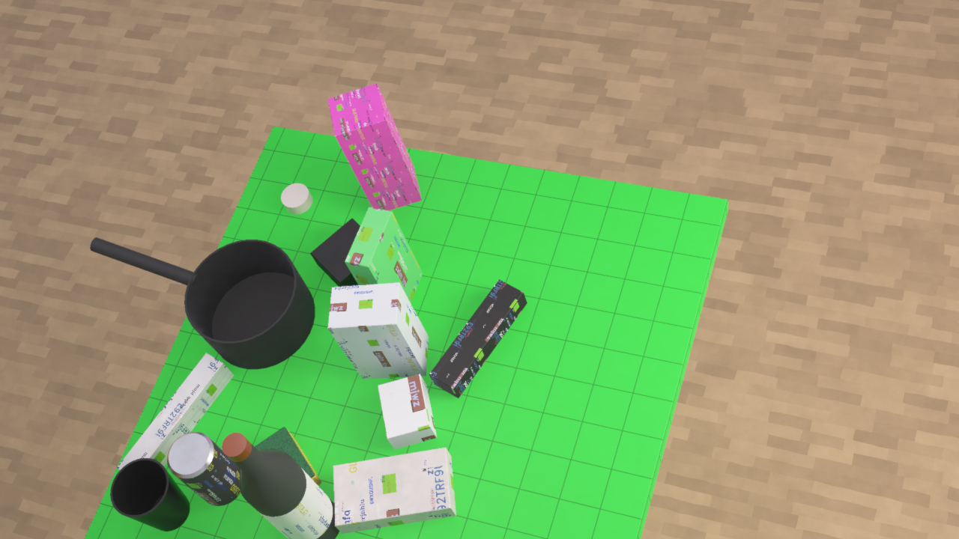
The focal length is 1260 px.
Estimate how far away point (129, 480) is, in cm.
171.9
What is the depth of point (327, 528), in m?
1.67
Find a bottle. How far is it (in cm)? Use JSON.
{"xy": [281, 490], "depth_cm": 153.0}
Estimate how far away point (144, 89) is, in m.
3.42
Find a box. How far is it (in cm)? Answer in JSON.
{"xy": [181, 411], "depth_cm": 179.1}
